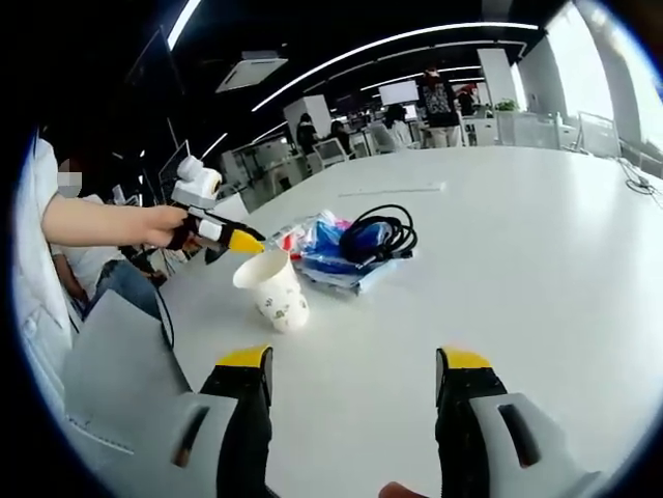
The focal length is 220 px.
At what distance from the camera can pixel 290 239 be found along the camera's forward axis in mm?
336

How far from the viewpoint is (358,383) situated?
6.46 inches

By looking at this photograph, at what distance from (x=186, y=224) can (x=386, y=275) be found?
294 mm

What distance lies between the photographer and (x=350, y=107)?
312.4 cm

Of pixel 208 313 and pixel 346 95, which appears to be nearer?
pixel 208 313

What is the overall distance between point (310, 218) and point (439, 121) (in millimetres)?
2630

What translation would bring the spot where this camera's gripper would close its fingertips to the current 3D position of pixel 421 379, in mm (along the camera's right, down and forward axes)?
(47, 46, 22)

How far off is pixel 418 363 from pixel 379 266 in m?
0.119

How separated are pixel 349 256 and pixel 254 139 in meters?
5.589

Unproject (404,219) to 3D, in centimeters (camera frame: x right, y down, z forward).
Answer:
(10.1, -6.4, 38.4)

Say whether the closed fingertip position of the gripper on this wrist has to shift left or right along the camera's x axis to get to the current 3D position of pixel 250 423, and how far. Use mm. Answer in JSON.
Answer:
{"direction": "left", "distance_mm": 45}

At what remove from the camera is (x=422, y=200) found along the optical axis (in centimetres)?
43.0

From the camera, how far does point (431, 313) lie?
0.663 ft

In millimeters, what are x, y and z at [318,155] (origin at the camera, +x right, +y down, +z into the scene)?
(-455, -1504, 3041)

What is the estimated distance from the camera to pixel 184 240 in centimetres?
27.9

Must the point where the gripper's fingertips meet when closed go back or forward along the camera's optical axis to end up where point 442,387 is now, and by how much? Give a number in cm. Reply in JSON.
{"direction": "back", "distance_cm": 5.3}

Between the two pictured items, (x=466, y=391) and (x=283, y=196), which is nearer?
(x=466, y=391)

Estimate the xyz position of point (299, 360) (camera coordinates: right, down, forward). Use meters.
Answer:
(-0.050, 0.108, 0.201)

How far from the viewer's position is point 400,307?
0.222 metres

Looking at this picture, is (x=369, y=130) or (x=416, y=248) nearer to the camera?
(x=416, y=248)

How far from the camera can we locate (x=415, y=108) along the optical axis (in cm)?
274.9

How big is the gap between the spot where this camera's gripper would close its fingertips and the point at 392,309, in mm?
102

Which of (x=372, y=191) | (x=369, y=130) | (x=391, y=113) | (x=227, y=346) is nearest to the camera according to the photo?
(x=227, y=346)

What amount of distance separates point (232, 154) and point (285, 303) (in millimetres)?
5504

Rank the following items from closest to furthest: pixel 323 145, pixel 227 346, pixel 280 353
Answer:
pixel 280 353 < pixel 227 346 < pixel 323 145

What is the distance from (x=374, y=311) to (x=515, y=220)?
0.272 metres

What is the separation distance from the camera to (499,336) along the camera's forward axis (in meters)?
0.151
